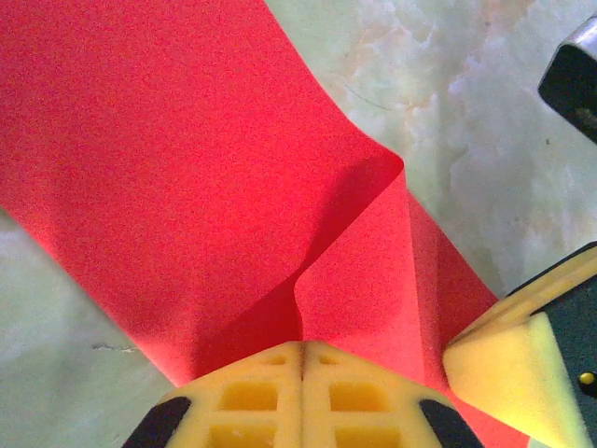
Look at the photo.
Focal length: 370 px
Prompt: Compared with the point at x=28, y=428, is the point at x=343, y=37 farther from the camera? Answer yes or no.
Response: yes

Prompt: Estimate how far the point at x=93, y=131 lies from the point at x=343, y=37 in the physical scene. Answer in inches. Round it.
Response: roughly 4 in

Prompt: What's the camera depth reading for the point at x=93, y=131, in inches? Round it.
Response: Roughly 4 in.

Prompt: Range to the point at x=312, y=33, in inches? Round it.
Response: Close to 5 in.

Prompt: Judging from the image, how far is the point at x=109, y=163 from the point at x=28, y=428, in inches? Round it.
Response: Looks like 2 in.

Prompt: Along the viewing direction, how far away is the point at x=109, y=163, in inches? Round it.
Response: It's roughly 4 in from the lens.

